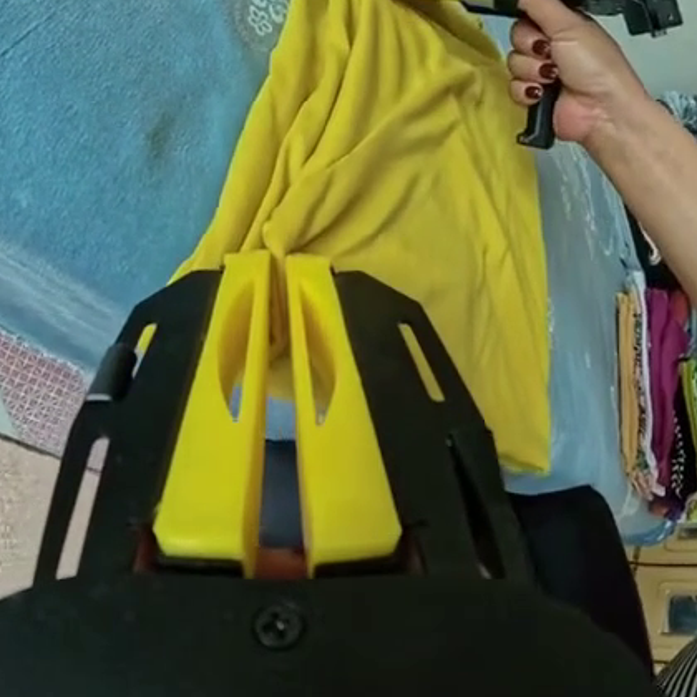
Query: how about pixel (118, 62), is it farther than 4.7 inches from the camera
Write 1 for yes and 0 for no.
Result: 1
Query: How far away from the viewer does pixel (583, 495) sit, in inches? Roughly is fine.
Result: 24
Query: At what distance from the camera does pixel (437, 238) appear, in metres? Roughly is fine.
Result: 0.33
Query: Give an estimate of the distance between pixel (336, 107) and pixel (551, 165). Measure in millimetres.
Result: 549
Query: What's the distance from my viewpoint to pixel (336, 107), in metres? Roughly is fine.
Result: 0.26
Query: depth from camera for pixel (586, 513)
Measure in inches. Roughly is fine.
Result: 22
